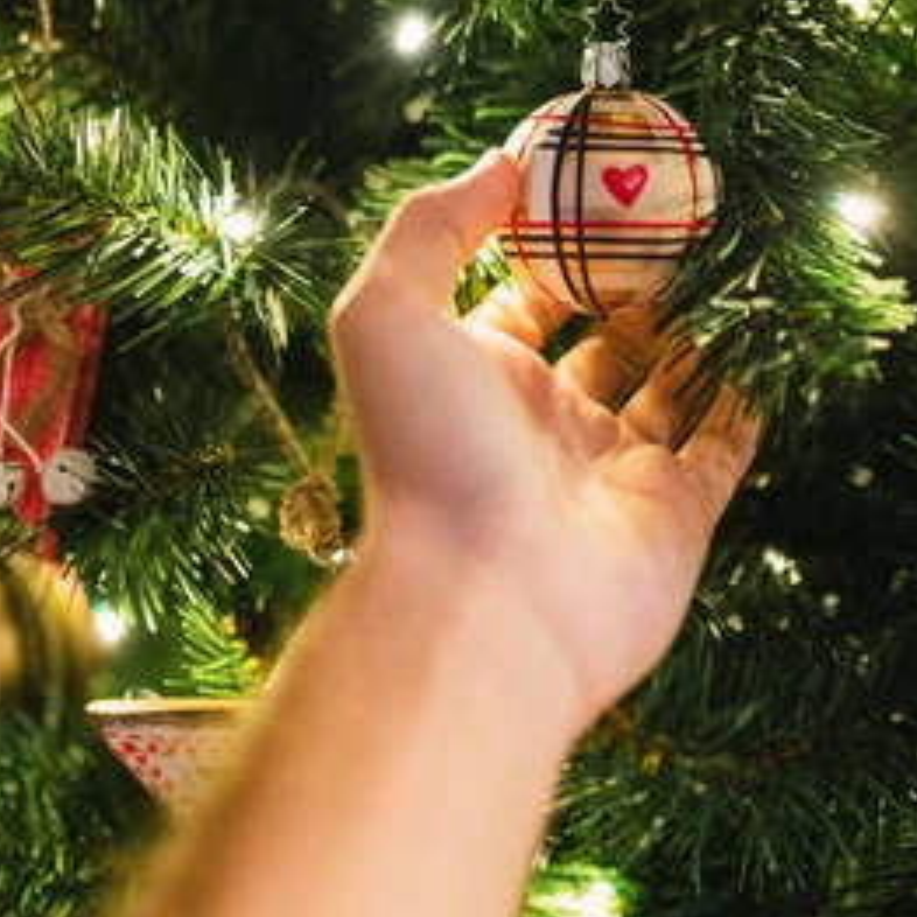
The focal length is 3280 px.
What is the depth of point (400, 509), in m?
0.752
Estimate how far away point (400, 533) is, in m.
0.748
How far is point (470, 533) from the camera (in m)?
0.751
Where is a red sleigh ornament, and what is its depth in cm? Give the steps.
Location: (19, 397)
Opposite edges: (22, 271), (43, 547)
Size in the image = sqrt((43 - 22)^2 + (547 - 271)^2) = 277 px
Actual size: about 8.0 cm
Distance = focal length * actual size / size in the image = 3280 * 8.0 / 277 = 94.7 cm
